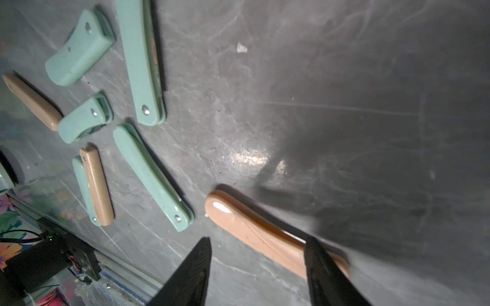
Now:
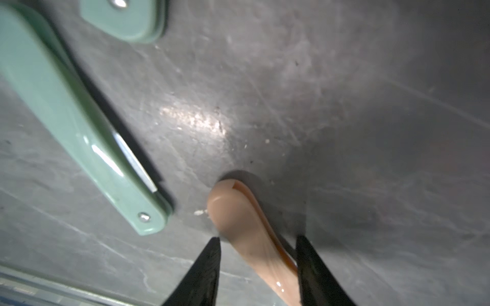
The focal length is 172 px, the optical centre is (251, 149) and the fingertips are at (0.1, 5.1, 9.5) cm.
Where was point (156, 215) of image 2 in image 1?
[182, 216]
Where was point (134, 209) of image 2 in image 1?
[172, 213]
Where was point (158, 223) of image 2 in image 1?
[184, 222]
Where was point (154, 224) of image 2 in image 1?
[183, 223]
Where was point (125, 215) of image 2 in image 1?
[169, 217]
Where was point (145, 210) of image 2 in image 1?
[177, 214]
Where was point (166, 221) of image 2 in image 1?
[189, 221]
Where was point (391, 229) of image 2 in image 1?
[335, 211]
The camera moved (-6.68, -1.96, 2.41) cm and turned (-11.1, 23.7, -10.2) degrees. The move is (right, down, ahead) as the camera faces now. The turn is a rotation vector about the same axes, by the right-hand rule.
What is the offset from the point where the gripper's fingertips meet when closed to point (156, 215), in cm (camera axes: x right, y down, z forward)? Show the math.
Match in image 1: (182, 216)
Lens distortion: small
Without the rotation = (182, 216) rotated by (11.1, -23.7, 10.2) degrees = (72, 171)
Shift in x = 72 - 156 = -84 px
Pixels from centre = 72 - 251 = -179 px
Depth = (focal length · move right - pixels from centre · move ahead) / shift = (172 · (-6.68) - (-179) · 2.41) / (-84) = (-1148.96 - (-431.39)) / (-84) = -717.57 / (-84) = 8.5 cm
Right of the camera ≈ -4.8 cm
Down from the camera ≈ 3.1 cm
From the fingertips = (right, down, depth) - fingertips = (-4.8, 3.1, 8.5) - (0.1, 5.1, 9.5) = (-4.9, -2.0, -1.0) cm
Between the fingers? no
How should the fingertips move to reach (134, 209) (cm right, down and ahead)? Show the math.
Match in image 1: (172, 213)
Lens distortion: small
Without the rotation = (172, 213) rotated by (11.1, -23.7, 10.2) degrees = (54, 166)
Shift in x = 54 - 134 = -80 px
Pixels from centre = 54 - 251 = -197 px
Depth = (focal length · move right - pixels from centre · move ahead) / shift = (172 · (-6.68) - (-197) · 2.41) / (-80) = (-1148.96 - (-474.77)) / (-80) = -674.19 / (-80) = 8.4 cm
Right of the camera ≈ -5.8 cm
Down from the camera ≈ 2.8 cm
From the fingertips = (right, down, depth) - fingertips = (-5.8, 2.8, 8.4) - (0.1, 5.1, 9.5) = (-5.9, -2.3, -1.1) cm
Between the fingers? no
